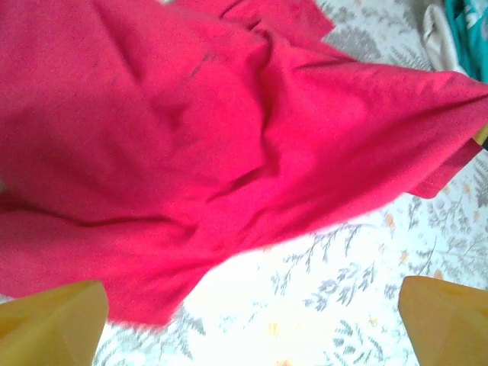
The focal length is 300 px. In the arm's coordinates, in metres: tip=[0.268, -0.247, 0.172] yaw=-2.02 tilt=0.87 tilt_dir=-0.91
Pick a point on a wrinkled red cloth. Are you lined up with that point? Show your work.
Wrinkled red cloth: pixel (177, 139)
Where the gripper would land if lowered straight down: (158, 283)
Error right in the picture ≈ 0.005 m
Error up in the picture ≈ 0.114 m
Picture right, in the arm's axes = (cos(yaw), sin(yaw)) = (cos(-2.02), sin(-2.02)) = (-0.434, -0.901)
Picture up, in the arm's axes = (-sin(yaw), cos(yaw)) = (0.901, -0.434)
Move = error right · picture right + error up · picture up = 0.005 · (-0.434, -0.901) + 0.114 · (0.901, -0.434) = (0.101, -0.054) m
Target = tip + move = (0.268, -0.247) + (0.101, -0.054) = (0.369, -0.301) m
Distance to move = √(0.101² + (-0.054)²) = 0.115 m
Lined up (within 0.02 m)? 0.115 ≥ 0.02, so no
